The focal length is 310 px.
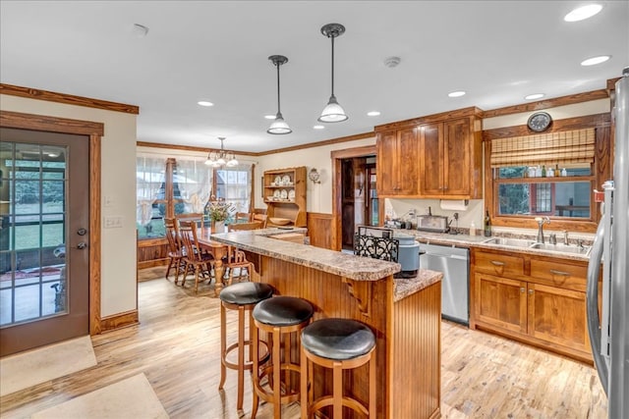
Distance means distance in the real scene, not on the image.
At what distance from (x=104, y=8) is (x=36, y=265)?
100 inches

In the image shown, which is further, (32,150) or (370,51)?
(32,150)

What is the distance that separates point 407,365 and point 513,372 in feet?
4.82

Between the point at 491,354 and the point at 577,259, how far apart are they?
1.11 m

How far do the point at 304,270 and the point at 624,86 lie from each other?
1.75 m

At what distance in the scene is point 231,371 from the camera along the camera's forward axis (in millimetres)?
2574

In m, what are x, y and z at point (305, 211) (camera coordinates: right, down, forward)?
(-0.18, 0.04, 6.18)

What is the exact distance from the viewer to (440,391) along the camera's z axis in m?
2.13

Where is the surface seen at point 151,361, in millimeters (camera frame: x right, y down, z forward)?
(-1407, 1318, 2701)

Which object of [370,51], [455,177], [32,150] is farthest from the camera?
[455,177]

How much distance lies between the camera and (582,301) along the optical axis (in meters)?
2.67

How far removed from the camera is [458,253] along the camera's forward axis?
3.37 meters

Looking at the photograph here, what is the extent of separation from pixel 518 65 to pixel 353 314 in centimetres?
227

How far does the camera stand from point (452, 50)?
2166mm

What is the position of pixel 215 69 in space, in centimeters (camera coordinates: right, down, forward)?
(-78, -111, 246)

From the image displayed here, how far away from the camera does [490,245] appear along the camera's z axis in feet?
10.4

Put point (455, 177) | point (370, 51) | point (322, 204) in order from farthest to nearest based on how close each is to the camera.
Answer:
point (322, 204) → point (455, 177) → point (370, 51)

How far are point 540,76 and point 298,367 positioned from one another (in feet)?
9.86

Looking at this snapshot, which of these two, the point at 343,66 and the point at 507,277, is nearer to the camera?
the point at 343,66

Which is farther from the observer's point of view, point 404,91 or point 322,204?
point 322,204

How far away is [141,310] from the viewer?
3854 millimetres

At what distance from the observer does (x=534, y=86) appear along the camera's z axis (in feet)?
9.41

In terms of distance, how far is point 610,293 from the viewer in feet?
3.62
